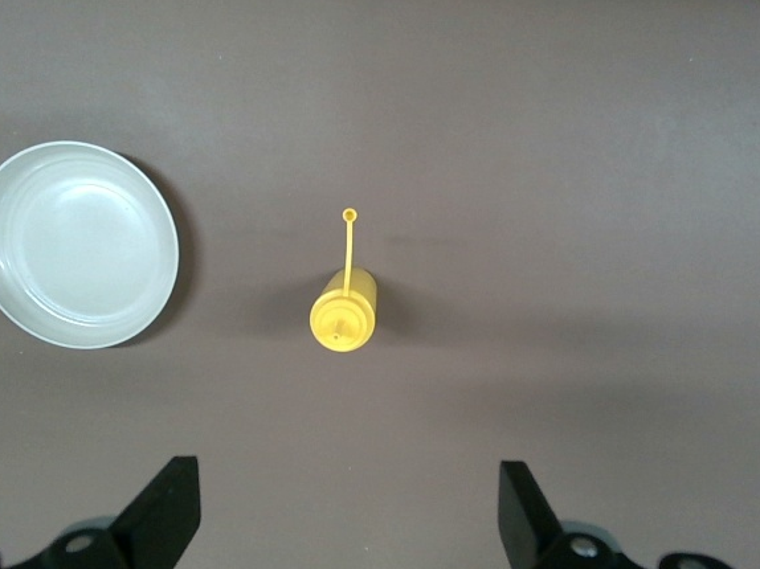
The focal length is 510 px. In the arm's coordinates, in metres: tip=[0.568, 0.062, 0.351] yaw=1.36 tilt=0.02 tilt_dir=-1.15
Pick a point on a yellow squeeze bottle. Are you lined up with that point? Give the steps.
Yellow squeeze bottle: at (344, 308)
Spot straight below the gripper: (375, 329)
Error right in the image: about -0.020 m
Error up in the image: about 0.017 m
Image right, in the arm's axes = (cos(yaw), sin(yaw)) = (cos(1.36), sin(1.36)) = (0.209, 0.978)
Image up, in the arm's axes = (-sin(yaw), cos(yaw)) = (-0.978, 0.209)
Move = error right * image right + error up * image up = -0.020 * (0.209, 0.978) + 0.017 * (-0.978, 0.209) = (-0.021, -0.016) m
New position = tip + move = (0.568, 0.062) + (-0.021, -0.016) = (0.547, 0.046) m
Distance to move = sqrt((-0.021)^2 + (-0.016)^2) = 0.026 m
Lined up (within 0.02 m)? 0.026 >= 0.02, so no
